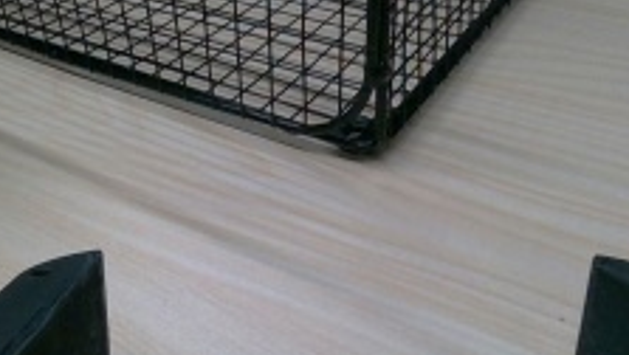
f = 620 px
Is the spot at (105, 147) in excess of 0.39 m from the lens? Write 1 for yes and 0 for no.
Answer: 0
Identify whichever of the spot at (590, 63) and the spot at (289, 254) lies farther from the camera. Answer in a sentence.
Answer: In this photo, of the spot at (590, 63) and the spot at (289, 254), the more distant one is the spot at (590, 63).
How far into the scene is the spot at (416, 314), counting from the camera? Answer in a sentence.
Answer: Along the camera's viewing axis, the spot at (416, 314) is 0.167 m out.
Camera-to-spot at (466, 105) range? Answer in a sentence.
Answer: The spot at (466, 105) appears at a camera distance of 0.247 m.
